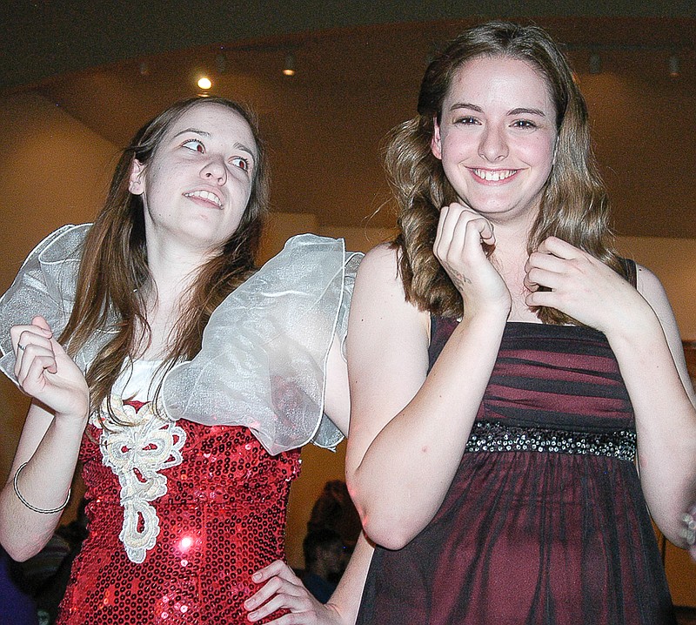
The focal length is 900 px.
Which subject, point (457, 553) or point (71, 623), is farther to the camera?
point (71, 623)

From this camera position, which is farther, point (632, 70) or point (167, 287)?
point (632, 70)

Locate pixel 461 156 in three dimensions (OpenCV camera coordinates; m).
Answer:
(0.19, -0.27, 1.54)

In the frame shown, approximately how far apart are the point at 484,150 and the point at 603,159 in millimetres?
5713

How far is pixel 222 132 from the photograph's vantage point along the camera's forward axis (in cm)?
201

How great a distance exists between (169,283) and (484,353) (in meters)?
0.87

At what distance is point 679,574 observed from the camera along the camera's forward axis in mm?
8008

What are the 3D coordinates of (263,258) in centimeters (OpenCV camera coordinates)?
(-55, -35, 587)

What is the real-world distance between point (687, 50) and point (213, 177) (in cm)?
416

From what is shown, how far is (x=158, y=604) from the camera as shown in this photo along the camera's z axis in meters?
1.61

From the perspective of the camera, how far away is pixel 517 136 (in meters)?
1.53

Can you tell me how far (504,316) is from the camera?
1.41m

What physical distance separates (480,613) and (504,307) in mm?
467

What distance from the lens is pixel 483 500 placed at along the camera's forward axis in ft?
4.66

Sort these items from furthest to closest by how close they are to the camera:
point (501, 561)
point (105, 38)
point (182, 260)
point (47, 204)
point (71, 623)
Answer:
1. point (47, 204)
2. point (105, 38)
3. point (182, 260)
4. point (71, 623)
5. point (501, 561)

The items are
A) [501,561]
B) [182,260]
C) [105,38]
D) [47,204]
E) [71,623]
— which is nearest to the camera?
[501,561]

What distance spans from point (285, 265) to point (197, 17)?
10.5ft

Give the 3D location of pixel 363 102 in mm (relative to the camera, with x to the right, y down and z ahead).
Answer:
(102, -1411, 6047)

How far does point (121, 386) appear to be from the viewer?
1812mm

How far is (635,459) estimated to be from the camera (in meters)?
1.56

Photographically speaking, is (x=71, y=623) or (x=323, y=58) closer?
(x=71, y=623)

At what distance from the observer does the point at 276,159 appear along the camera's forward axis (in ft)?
23.1

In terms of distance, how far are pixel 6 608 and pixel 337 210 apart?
603 centimetres
